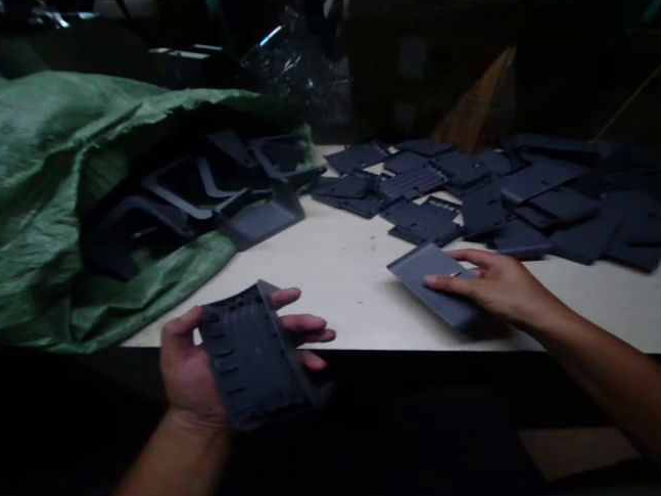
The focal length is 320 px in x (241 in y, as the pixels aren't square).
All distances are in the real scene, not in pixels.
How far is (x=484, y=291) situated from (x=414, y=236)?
8.55 inches

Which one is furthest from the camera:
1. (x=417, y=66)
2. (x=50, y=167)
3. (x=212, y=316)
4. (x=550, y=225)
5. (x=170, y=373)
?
(x=417, y=66)

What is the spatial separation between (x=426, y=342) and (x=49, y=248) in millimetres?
449

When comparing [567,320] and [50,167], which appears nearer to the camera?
[567,320]

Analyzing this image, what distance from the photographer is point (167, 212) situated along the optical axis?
0.509 metres

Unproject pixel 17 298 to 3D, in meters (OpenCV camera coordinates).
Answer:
(-0.306, 0.066, 0.333)

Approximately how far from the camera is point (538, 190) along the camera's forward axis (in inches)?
19.66

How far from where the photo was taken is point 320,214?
0.578 meters

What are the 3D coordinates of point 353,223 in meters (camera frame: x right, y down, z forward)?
(0.042, -0.056, 0.558)

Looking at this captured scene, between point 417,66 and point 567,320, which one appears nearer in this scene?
point 567,320

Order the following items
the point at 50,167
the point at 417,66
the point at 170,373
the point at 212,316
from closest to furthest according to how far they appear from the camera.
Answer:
the point at 170,373
the point at 212,316
the point at 50,167
the point at 417,66

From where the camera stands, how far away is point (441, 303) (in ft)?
1.210

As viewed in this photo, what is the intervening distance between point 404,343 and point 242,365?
0.690 ft

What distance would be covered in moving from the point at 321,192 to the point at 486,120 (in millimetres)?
355

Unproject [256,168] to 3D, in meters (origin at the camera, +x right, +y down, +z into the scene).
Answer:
(-0.136, -0.195, 0.610)

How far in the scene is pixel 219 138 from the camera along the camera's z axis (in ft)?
1.794

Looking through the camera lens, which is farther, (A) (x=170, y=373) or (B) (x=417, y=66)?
(B) (x=417, y=66)

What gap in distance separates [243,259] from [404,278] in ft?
0.838

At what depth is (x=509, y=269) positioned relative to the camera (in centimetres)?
33.3

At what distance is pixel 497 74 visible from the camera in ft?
1.675

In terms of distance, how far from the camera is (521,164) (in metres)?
0.560

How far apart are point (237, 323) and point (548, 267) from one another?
439 mm

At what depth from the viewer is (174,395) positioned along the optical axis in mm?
262
